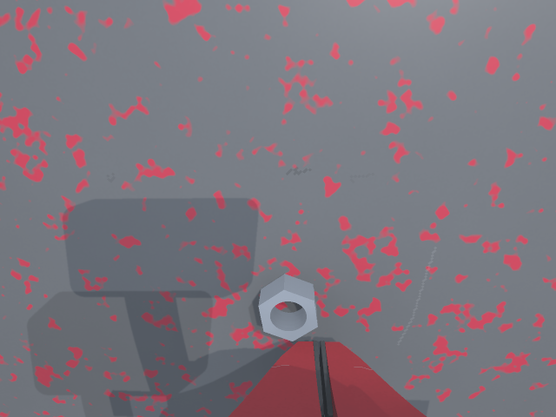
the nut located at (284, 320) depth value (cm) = 11.5
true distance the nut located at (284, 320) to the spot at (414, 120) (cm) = 6.8
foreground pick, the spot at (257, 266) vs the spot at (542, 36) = spot at (542, 36)
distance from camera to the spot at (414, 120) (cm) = 9.4
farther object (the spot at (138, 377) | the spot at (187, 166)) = spot at (138, 377)
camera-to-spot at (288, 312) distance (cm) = 11.9
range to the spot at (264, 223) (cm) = 10.7
